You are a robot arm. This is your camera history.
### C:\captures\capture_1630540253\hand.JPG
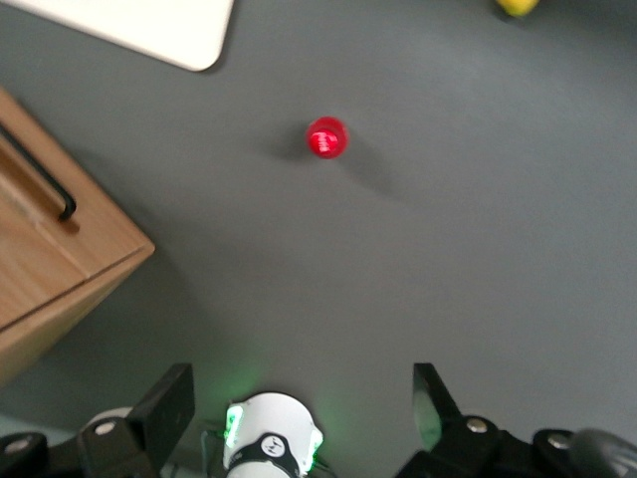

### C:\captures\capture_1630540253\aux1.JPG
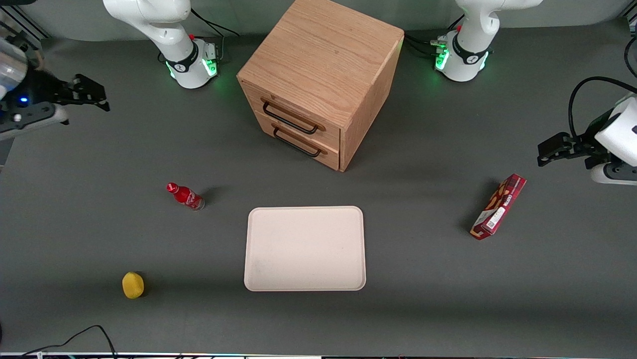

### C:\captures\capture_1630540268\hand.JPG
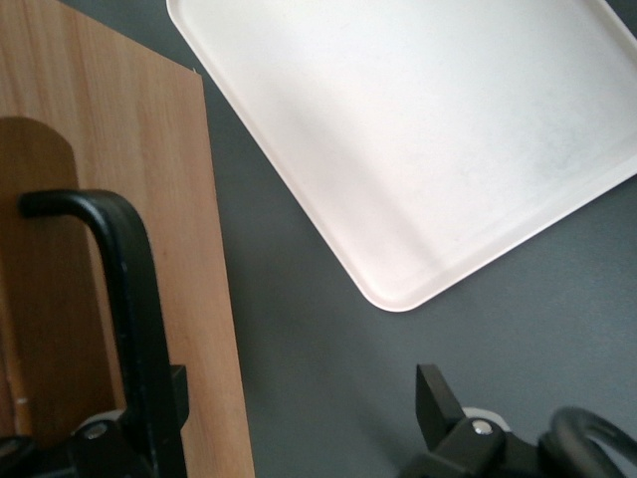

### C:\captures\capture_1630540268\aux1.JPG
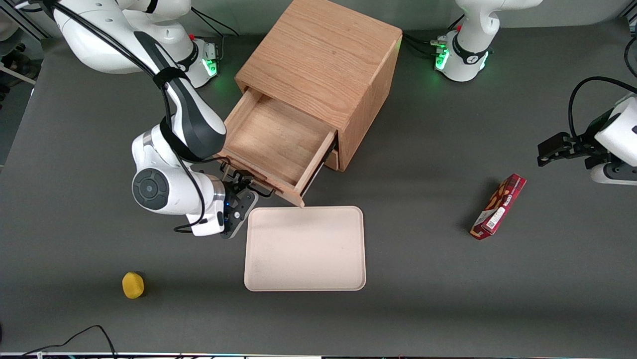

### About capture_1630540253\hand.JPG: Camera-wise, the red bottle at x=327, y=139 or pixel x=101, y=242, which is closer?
red bottle at x=327, y=139

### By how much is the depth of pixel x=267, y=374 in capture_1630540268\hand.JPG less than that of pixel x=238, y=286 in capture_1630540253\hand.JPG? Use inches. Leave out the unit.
11

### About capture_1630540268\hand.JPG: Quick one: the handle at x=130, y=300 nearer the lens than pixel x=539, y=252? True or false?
True.

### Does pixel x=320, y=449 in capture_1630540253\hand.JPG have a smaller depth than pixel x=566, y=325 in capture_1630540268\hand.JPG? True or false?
False.

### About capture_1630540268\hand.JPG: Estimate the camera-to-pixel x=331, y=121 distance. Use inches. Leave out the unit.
13

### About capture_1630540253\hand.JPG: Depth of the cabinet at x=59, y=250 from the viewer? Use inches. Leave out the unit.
19

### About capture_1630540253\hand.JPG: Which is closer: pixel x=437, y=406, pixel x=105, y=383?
pixel x=437, y=406

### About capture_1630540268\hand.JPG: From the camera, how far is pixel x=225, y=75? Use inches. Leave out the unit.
14

